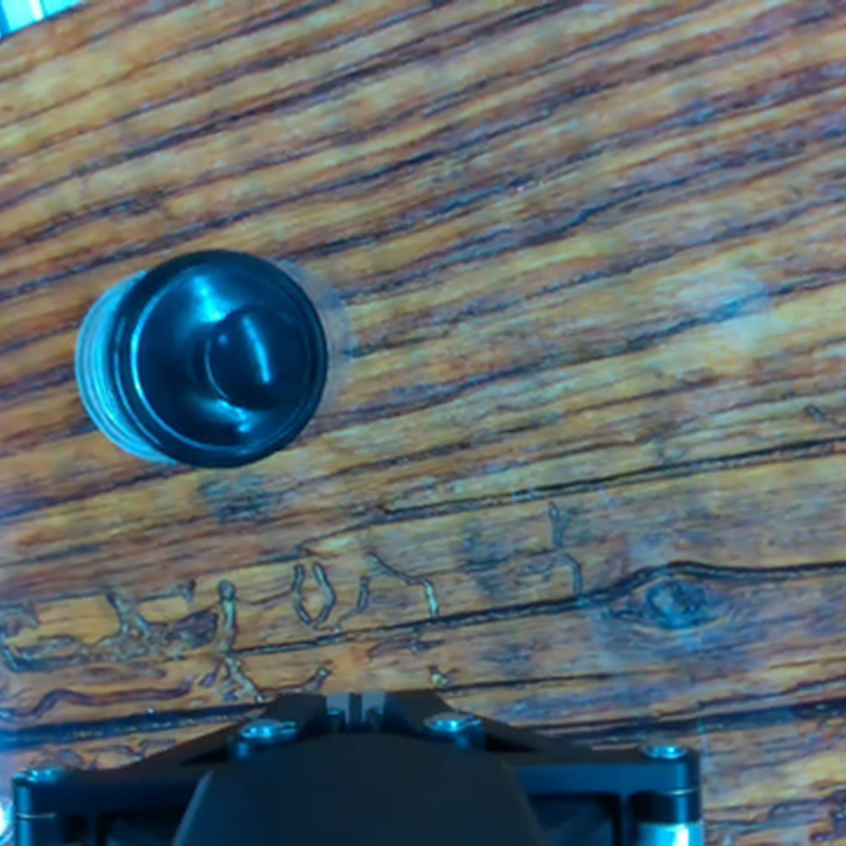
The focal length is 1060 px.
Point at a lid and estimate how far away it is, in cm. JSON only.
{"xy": [217, 339], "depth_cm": 27.2}
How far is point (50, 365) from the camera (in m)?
0.443
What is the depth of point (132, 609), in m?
0.452
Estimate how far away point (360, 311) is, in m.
0.406
